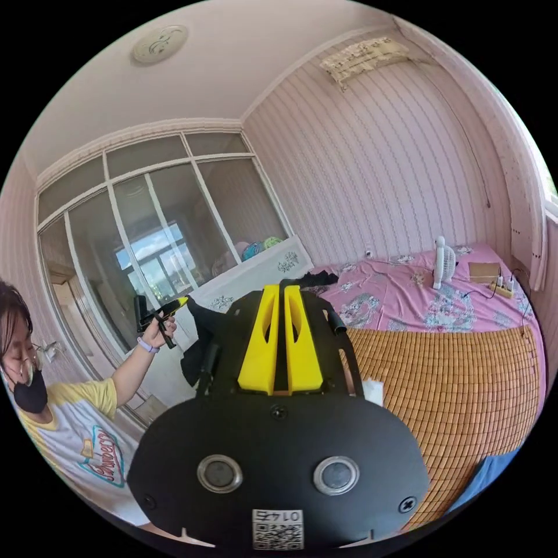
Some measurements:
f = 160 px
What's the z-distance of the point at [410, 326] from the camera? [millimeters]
665 mm
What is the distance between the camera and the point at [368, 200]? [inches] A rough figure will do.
56 in
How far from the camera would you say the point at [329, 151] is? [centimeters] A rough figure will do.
138 cm
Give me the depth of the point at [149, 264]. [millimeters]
1193 mm
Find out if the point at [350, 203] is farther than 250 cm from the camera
No
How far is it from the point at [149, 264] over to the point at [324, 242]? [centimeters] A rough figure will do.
196 cm
